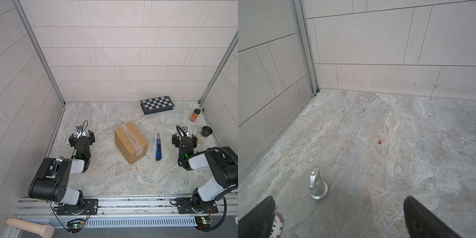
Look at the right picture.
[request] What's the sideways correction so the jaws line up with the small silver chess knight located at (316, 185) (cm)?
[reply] 3 centimeters left.
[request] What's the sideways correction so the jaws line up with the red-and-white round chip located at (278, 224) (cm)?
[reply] 8 centimeters left.
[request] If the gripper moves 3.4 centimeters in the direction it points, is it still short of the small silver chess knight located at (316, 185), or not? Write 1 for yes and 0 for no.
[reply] 1
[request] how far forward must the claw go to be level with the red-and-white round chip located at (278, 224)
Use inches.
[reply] 2 inches.
